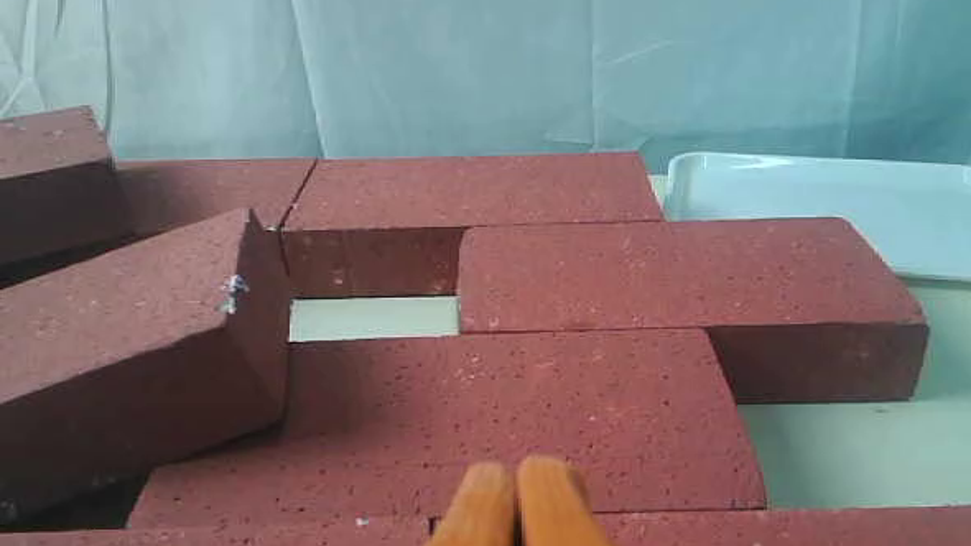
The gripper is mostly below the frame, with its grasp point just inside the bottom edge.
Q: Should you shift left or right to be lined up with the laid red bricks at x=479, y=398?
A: left
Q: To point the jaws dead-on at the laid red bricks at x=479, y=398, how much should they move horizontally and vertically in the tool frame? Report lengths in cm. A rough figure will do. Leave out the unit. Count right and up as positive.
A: (-2, -9)
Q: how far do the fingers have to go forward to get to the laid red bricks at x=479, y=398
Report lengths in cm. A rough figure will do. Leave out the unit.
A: 22
